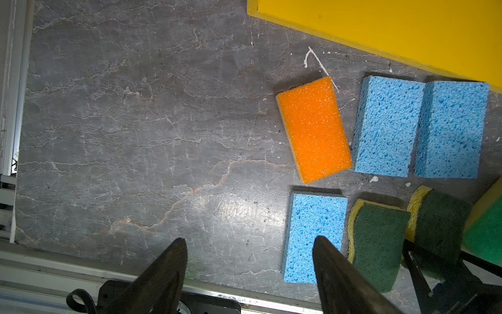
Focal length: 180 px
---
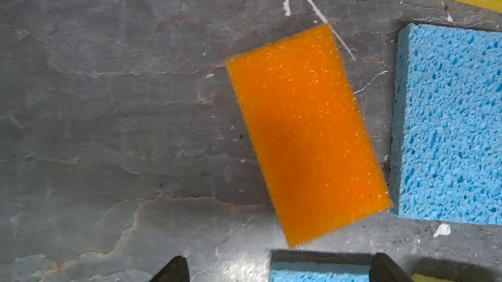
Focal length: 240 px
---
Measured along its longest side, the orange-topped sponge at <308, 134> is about 0.111 meters.
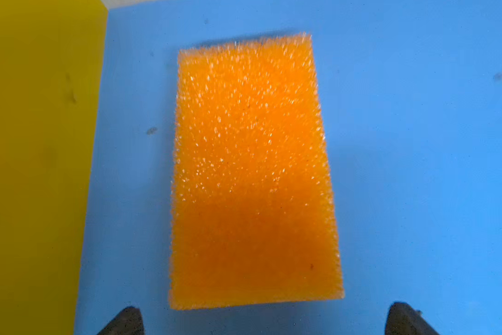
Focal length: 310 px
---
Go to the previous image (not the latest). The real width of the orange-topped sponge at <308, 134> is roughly 0.066 meters.
